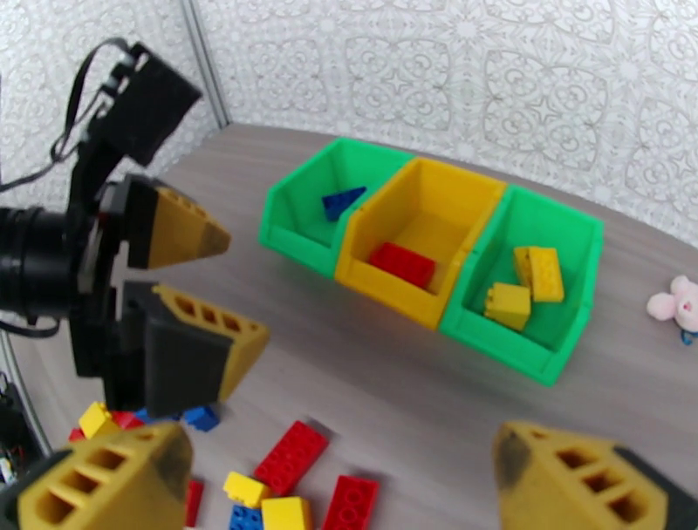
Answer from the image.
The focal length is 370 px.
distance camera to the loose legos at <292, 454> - 27.0 centimeters
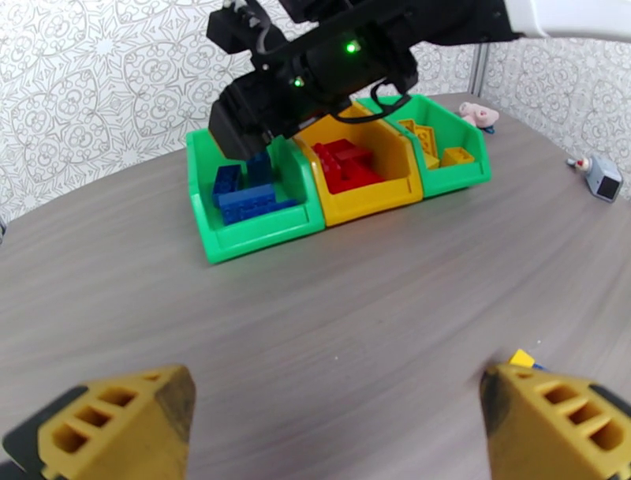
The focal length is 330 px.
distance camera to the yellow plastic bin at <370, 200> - 34.4 centimeters
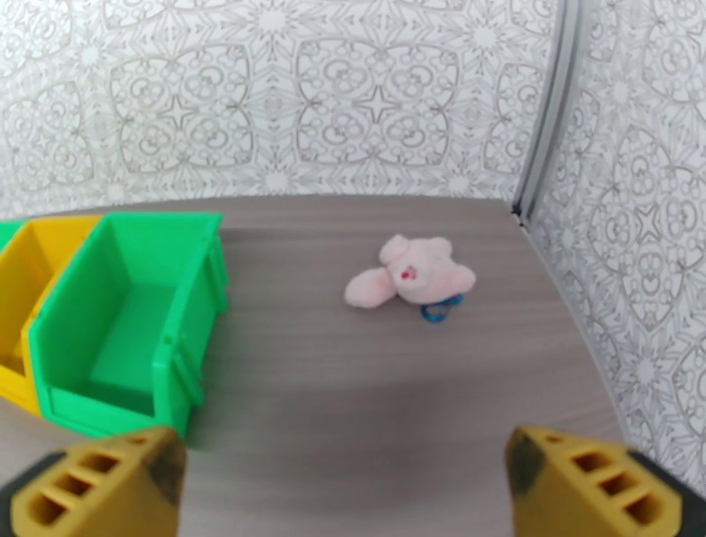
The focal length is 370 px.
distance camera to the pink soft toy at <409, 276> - 29.2 centimeters
